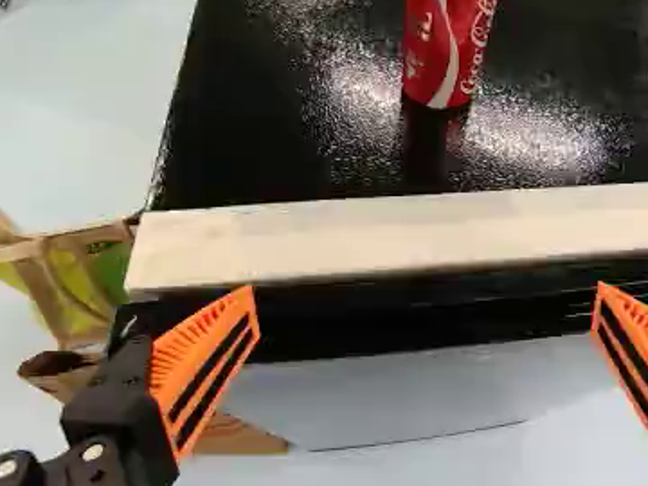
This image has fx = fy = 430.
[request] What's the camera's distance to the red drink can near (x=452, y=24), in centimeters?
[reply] 24.8cm
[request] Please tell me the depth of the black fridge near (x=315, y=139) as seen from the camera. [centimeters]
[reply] 30.5cm
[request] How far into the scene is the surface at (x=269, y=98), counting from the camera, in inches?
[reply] 12.9in
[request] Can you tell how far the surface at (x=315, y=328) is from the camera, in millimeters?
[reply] 259mm
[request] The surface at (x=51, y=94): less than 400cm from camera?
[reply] yes
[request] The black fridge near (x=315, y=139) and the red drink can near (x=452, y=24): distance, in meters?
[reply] 0.120m
